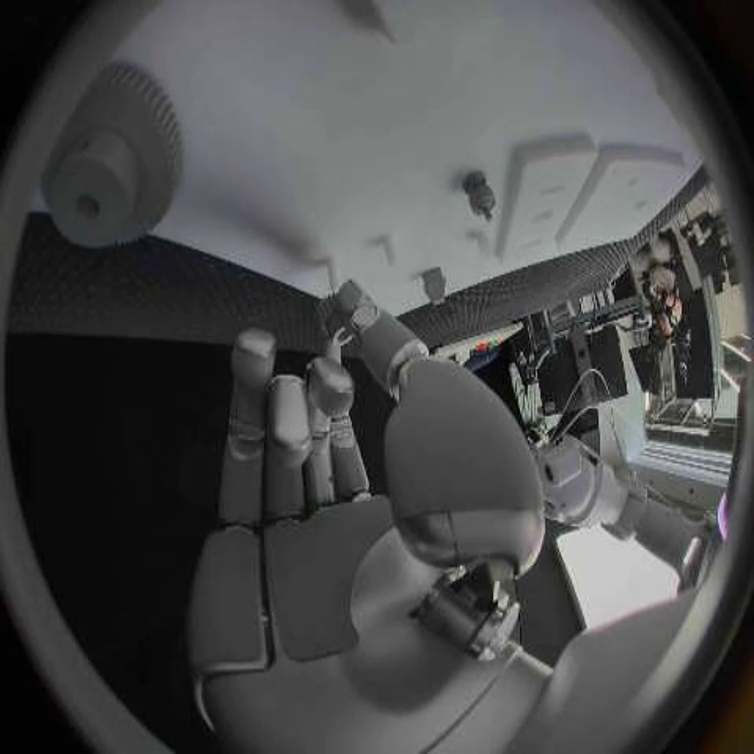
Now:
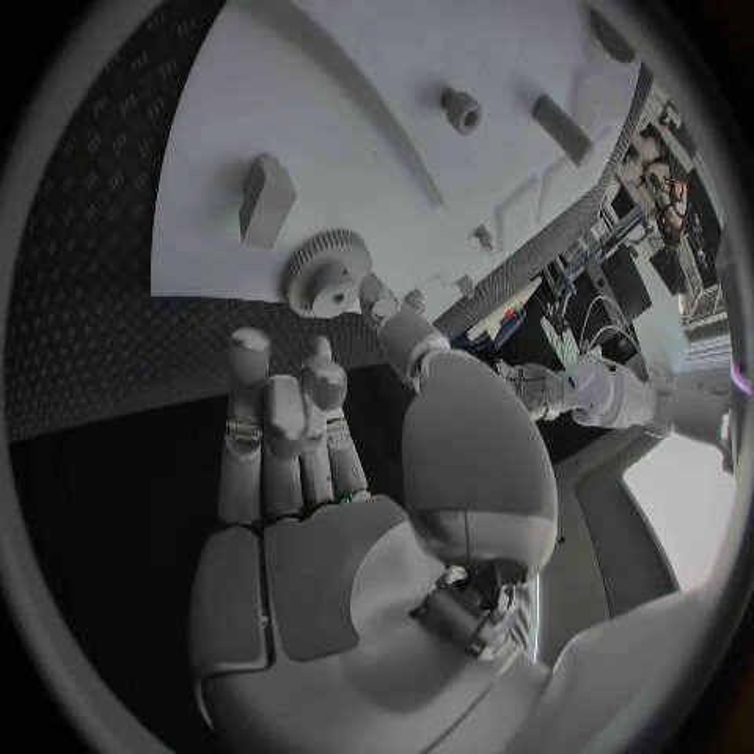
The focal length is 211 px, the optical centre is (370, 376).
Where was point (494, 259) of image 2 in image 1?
[484, 261]
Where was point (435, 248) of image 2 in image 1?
[375, 170]
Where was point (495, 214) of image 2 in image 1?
[507, 166]
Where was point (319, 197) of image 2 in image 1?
out of view
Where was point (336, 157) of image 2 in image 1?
out of view
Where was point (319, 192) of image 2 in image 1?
out of view
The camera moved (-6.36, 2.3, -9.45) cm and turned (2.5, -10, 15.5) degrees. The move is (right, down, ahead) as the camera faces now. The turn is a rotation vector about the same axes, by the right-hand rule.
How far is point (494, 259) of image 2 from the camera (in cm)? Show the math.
Match in image 1: (484, 261)
Lens distortion: too large to triangulate
Estimated depth ≈ 26.6 cm
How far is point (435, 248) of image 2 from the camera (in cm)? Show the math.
Match in image 1: (375, 170)
Lens distortion: too large to triangulate
Estimated depth ≈ 17.7 cm
